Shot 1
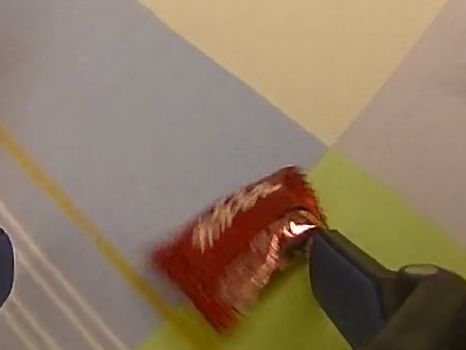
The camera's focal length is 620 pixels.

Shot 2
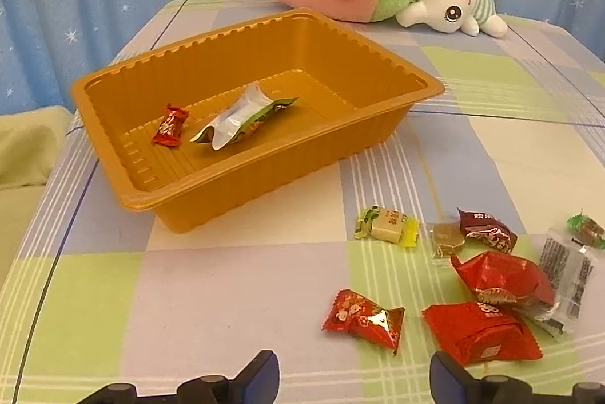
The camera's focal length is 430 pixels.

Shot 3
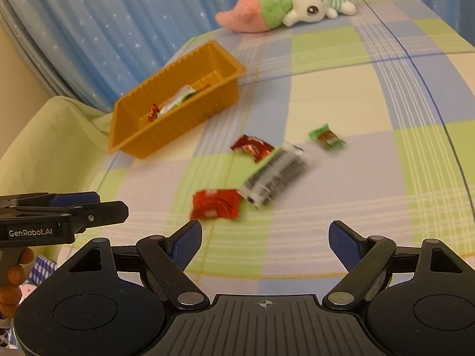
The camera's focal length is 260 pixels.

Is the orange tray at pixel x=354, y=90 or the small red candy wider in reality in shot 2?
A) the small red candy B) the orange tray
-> B
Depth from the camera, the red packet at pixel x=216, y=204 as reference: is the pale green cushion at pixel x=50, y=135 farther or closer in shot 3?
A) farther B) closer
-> A
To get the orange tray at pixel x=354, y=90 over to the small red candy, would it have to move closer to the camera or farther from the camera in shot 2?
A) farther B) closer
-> B
